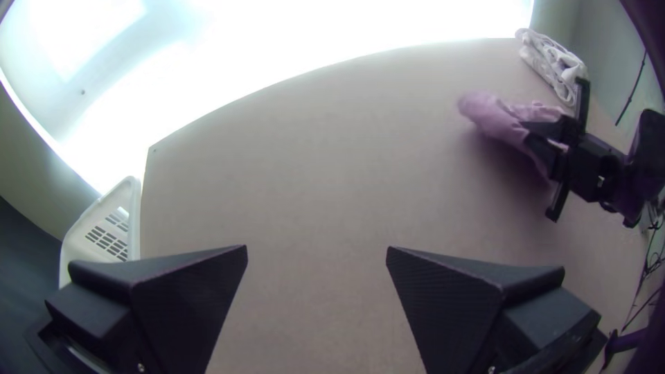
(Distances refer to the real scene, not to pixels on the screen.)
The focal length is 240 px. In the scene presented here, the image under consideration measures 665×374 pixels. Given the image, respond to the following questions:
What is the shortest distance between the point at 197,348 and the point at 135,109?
2.135 feet

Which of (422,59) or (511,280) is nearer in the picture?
(511,280)

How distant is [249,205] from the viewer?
0.969ft

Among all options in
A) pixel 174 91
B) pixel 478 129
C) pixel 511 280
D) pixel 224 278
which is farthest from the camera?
pixel 174 91

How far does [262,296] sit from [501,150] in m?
0.372

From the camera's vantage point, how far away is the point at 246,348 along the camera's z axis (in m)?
0.203

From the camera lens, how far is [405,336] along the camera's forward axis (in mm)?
186

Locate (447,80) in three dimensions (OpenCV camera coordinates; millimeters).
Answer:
(247, -209, 365)

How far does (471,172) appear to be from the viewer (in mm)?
261

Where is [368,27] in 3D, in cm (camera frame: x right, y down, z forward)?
(14.2, -44.4, 52.4)

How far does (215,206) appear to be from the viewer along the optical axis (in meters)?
0.304

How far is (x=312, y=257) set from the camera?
246mm

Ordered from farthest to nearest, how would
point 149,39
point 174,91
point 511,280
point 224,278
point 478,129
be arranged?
point 174,91 → point 149,39 → point 478,129 → point 224,278 → point 511,280

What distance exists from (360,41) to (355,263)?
0.576 m

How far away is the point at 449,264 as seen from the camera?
0.063 m

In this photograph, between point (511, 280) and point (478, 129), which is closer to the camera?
point (511, 280)

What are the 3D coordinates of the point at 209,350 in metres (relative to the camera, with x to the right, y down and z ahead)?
(-0.040, 0.059, 0.069)

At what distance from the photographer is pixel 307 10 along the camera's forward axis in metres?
0.460

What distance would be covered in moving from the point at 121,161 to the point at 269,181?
1.902 ft

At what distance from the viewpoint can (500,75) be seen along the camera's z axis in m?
0.360

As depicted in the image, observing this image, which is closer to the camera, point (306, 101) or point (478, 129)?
point (478, 129)

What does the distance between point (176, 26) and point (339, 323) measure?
62.4 cm

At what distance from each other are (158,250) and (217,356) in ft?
0.568
